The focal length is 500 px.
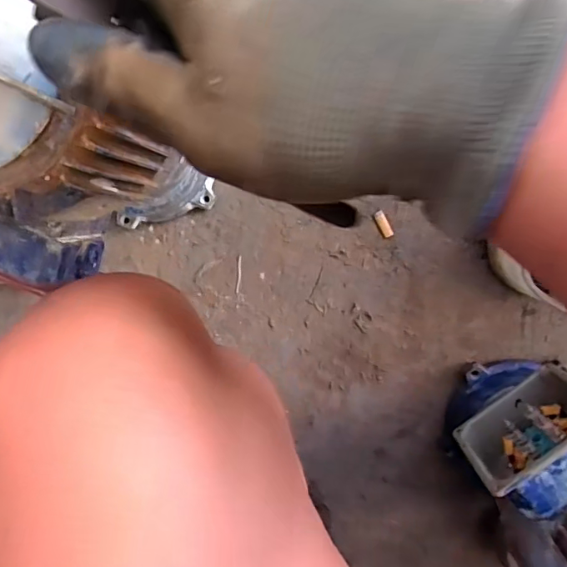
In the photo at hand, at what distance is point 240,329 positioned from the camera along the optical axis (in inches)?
24.81

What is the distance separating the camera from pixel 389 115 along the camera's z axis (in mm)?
133

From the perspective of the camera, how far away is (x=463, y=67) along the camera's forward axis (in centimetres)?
12.6

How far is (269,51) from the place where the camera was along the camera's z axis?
0.134 metres

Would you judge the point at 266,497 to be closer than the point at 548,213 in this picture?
No

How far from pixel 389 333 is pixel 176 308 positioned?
396mm

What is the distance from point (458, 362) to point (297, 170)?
51.8cm

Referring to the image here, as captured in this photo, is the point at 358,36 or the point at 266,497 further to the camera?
the point at 266,497

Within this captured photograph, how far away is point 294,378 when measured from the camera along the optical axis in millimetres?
632

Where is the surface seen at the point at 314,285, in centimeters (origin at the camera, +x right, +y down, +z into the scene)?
(3.8, 0.3, 61.5)

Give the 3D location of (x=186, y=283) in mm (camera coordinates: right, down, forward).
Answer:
(-120, -1, 622)

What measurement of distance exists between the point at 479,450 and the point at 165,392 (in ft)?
1.092

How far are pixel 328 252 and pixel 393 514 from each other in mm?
356

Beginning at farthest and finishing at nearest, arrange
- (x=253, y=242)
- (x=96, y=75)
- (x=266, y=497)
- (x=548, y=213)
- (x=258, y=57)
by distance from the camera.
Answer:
(x=253, y=242)
(x=266, y=497)
(x=548, y=213)
(x=96, y=75)
(x=258, y=57)

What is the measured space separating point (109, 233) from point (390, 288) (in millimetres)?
352

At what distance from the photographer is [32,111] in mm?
250

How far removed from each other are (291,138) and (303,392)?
0.521 meters

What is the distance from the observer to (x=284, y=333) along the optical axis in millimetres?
623

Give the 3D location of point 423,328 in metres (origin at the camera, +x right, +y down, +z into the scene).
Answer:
(0.175, 0.055, 0.626)

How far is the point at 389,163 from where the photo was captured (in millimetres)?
143

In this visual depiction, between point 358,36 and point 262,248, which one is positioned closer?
point 358,36

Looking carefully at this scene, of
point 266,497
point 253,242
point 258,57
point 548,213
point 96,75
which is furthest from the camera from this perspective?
point 253,242

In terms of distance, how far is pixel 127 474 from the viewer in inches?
9.02
